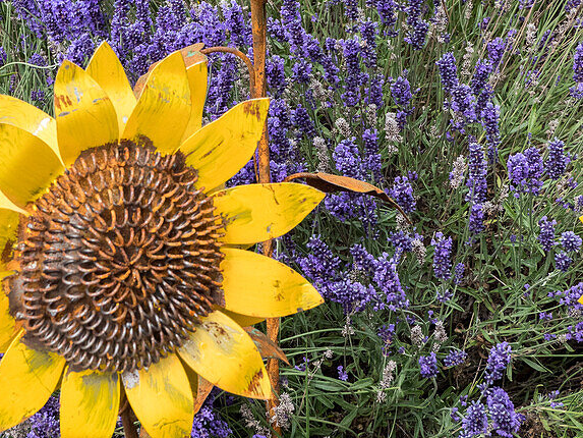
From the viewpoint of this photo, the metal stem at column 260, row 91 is 1080 millimeters away.
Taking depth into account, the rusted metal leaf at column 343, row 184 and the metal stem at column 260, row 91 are 128 millimeters apart.
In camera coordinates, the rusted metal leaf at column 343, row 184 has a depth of 991 millimeters.
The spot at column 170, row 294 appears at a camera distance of 900 millimeters.
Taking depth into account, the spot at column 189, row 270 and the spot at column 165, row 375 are 76 millimeters apart.
